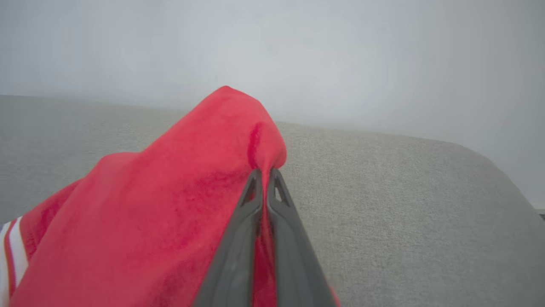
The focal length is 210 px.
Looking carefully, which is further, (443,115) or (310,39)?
(443,115)

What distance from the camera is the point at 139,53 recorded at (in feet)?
1.328

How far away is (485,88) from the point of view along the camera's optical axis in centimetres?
36.7

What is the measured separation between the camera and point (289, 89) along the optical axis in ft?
1.371

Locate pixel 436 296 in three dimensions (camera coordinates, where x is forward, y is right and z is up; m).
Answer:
(0.151, 0.124, -0.097)

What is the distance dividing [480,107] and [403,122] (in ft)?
0.459

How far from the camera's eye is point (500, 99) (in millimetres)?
376

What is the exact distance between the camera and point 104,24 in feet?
1.224

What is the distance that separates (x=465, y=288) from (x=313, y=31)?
1.265 feet

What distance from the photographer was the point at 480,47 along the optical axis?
326mm

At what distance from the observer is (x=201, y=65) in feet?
1.333

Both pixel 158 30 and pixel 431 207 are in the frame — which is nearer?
pixel 431 207

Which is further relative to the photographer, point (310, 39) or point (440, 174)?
point (310, 39)

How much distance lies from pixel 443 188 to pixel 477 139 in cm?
34.3

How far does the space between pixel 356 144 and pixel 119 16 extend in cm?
46.8

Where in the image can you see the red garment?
[170,213]

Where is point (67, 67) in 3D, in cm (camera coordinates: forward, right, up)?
(44.1, -45.8, 22.4)

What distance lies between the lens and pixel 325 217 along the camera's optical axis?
193 millimetres
